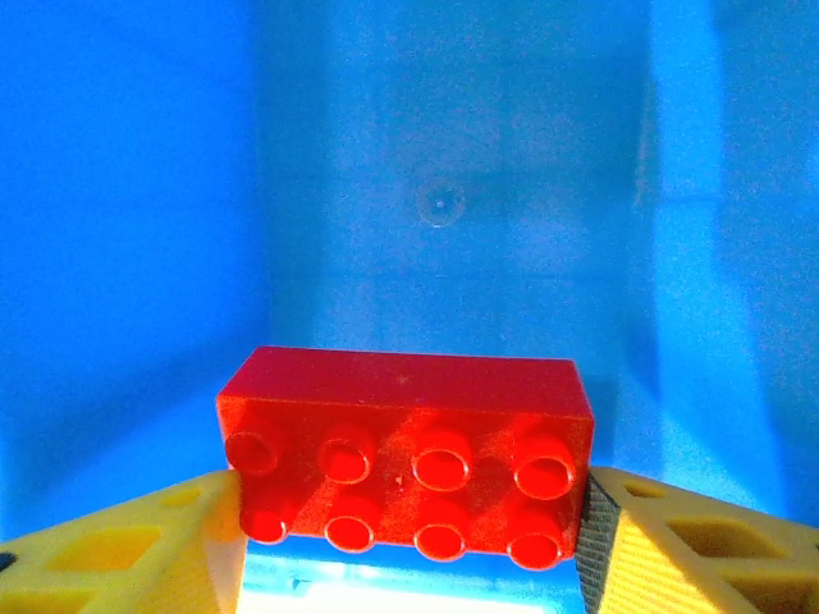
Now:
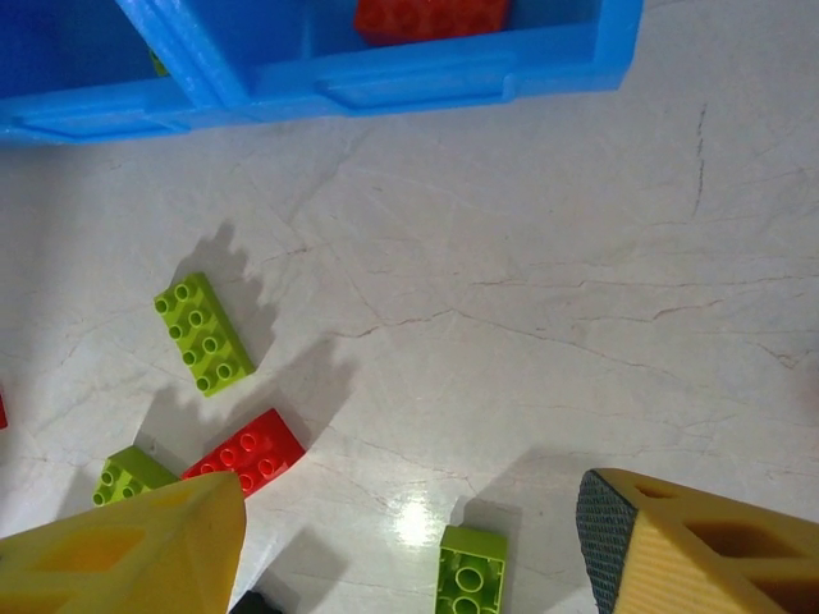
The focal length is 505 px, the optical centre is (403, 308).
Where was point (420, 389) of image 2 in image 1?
out of view
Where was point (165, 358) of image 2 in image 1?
out of view
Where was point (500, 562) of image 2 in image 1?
out of view
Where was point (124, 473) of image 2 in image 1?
out of view
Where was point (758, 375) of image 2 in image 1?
out of view
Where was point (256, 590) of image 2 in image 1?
out of view
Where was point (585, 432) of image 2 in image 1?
out of view
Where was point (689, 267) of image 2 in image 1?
out of view
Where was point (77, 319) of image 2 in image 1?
out of view
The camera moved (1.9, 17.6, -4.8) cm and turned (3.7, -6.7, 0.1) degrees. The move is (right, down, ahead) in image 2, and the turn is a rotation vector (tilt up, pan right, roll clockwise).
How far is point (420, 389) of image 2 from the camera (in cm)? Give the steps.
Same point in image 1: out of view, so can't triangulate
Depth by eye ≈ 25.5 cm
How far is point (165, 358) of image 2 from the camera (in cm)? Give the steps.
Same point in image 1: out of view, so can't triangulate
Depth by eye ≈ 29.3 cm
